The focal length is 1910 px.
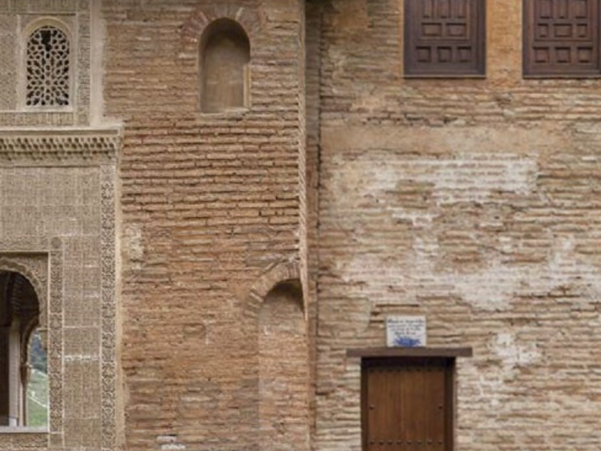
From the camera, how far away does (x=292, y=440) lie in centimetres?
1390

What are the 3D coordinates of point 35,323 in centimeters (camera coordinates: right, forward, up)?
(-265, 1899, -98)

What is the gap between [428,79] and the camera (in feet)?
49.5

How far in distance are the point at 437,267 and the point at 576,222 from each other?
115cm

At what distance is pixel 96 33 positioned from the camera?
13.9 metres

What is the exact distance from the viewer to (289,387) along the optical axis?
1395 cm

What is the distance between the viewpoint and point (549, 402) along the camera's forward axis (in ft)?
49.0

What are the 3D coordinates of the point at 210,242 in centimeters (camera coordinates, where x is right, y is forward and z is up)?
(-66, 1386, -12)

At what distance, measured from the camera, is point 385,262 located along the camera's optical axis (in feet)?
49.1

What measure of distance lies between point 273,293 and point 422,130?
2.01 m

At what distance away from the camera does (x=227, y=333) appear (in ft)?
45.4

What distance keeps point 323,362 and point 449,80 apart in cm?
244

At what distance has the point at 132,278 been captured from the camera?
1389 cm

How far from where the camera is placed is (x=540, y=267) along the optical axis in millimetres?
15016

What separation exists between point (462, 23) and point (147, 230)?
3199 millimetres

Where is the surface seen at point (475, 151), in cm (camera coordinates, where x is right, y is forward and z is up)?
(137, 1503, 58)

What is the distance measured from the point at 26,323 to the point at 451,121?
5761mm

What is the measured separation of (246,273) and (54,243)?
1.41 metres
